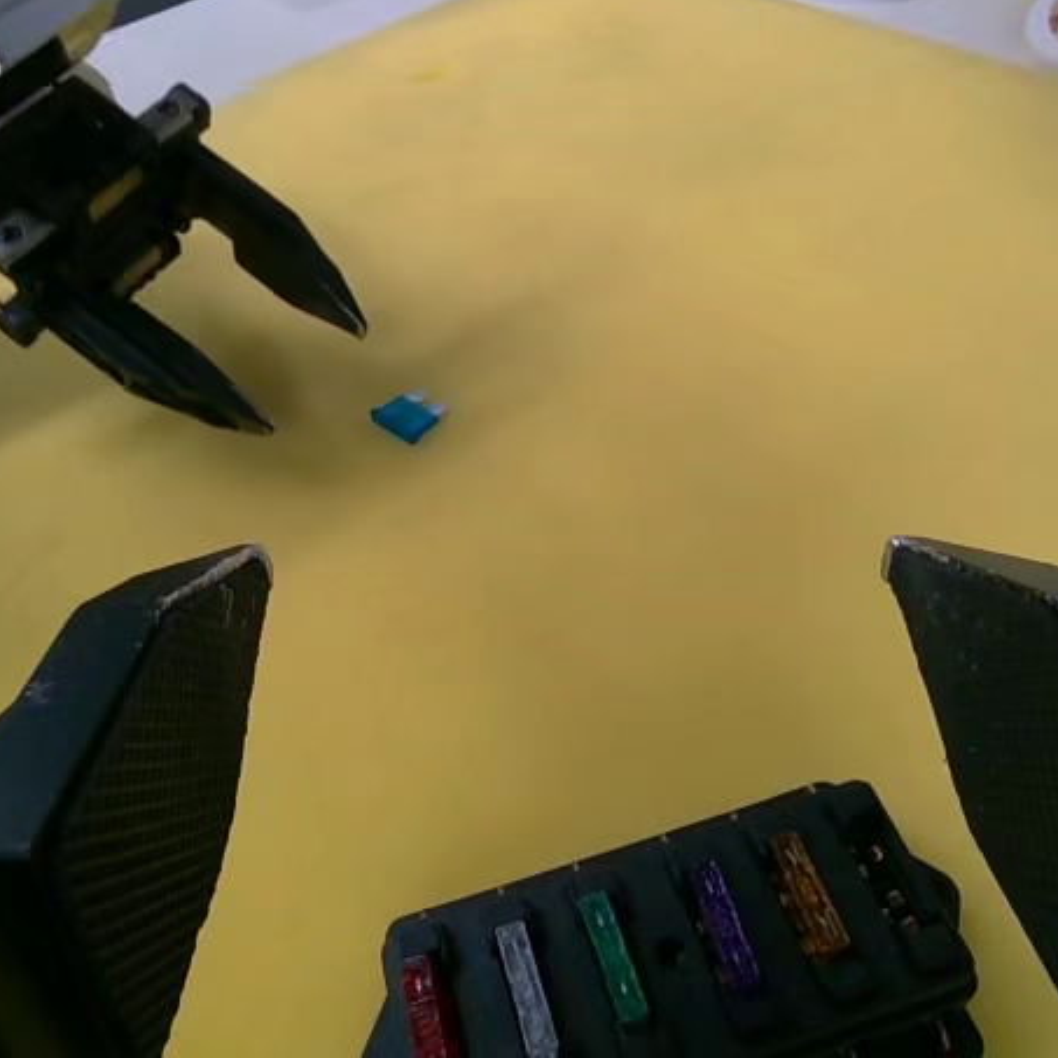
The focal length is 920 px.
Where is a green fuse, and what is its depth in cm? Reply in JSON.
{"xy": [629, 1005], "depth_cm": 13.8}
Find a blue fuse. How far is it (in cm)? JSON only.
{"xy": [407, 416], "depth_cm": 28.1}
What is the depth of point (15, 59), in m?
0.194
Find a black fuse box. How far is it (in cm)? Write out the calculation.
Location: (781, 928)
Edges: (400, 920), (956, 920)
Apparent size = 956 − 400 = 556 px
True size ≈ 9.2 cm
Distance from the camera = focal length × true size / apparent size = 920 × 9.2 / 556 = 15.2 cm
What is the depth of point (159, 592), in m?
0.079
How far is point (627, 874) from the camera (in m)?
0.159
